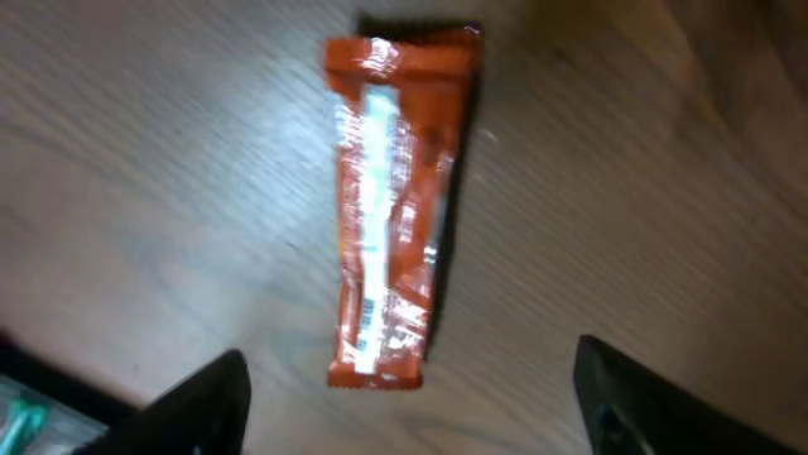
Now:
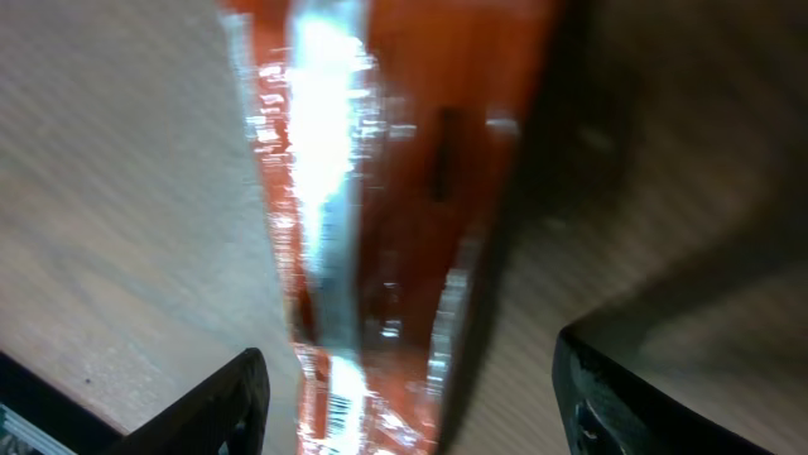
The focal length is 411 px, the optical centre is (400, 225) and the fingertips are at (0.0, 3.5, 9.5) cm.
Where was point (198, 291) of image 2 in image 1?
[256, 252]
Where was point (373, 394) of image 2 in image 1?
[390, 292]
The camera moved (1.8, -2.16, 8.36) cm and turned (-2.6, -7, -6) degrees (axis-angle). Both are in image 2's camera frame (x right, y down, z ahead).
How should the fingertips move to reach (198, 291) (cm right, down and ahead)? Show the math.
Same point in image 1: (256, 252)
Lens distortion: small
With the camera's turn undone = (256, 252) rotated by (2.6, 7, 6) degrees = (309, 221)
Parallax in x = 309 - 198 = 111 px
Pixels from centre = 309 - 400 = -91 px
Depth = (focal length * move right - pixels from centre * move ahead) / parallax = (411 * 1.8 - (-91) * 8.36) / 111 = (739.8 - (-760.76)) / 111 = 1500.56 / 111 = 13.5 cm
Right of the camera = (x - centre x) * depth / focal length = (198 - 400) * 13.5 / 411 = -6.6 cm
Down from the camera = (y - centre y) * depth / focal length = (291 - 225) * 13.5 / 411 = 2.2 cm
From the fingertips = (right, down, depth) - fingertips = (-6.6, 2.2, 13.5) - (0.0, 3.5, 9.5) = (-6.6, -1.3, 4.0) cm
Between the fingers? no
